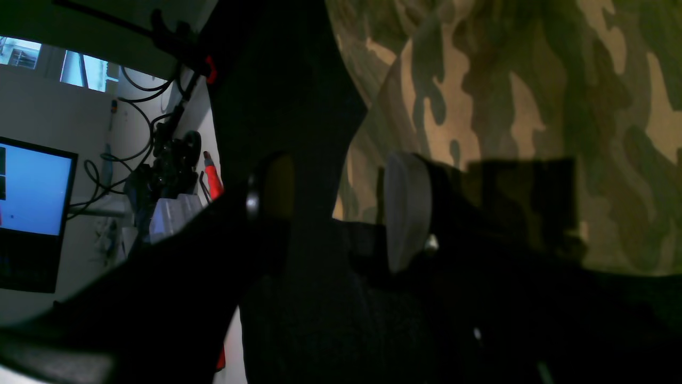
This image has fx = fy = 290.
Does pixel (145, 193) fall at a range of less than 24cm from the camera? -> no
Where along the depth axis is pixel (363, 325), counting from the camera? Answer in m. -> 0.221m, roughly.
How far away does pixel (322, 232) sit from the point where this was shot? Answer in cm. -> I'd say 26.5cm.
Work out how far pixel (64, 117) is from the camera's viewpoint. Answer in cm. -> It's about 153.4cm away.
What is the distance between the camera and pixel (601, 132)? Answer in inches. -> Approximately 4.8in.
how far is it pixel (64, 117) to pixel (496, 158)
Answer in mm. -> They're about 2156mm apart.
